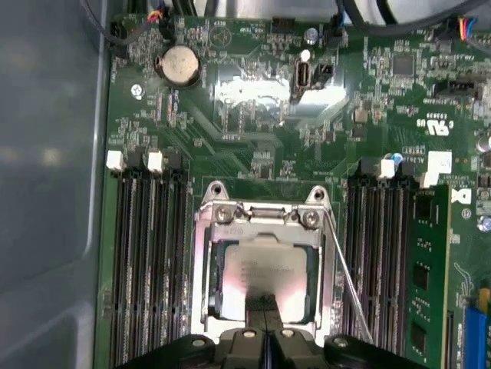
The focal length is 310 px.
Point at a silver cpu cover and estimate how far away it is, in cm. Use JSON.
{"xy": [268, 242], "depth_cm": 15.9}
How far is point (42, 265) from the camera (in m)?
0.123
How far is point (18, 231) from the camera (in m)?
0.109
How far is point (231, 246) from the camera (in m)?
0.159
